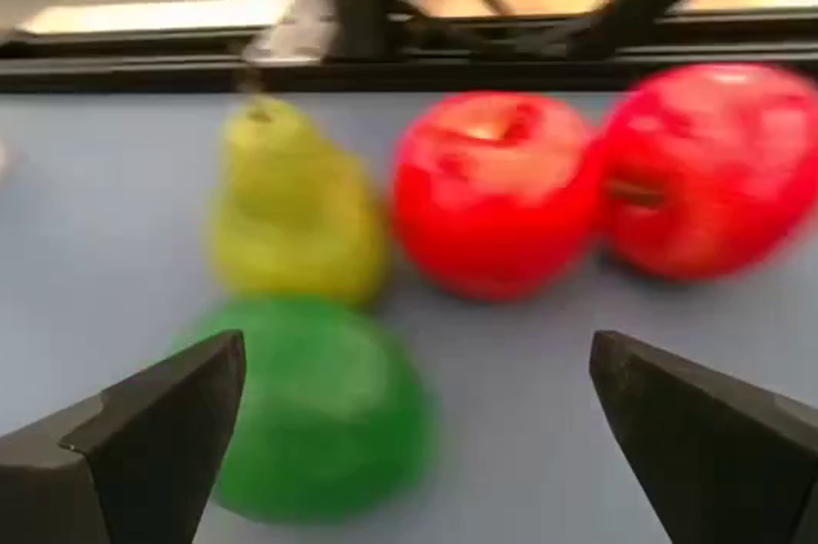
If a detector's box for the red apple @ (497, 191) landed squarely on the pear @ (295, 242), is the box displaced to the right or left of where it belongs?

left

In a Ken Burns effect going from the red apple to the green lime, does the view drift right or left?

left

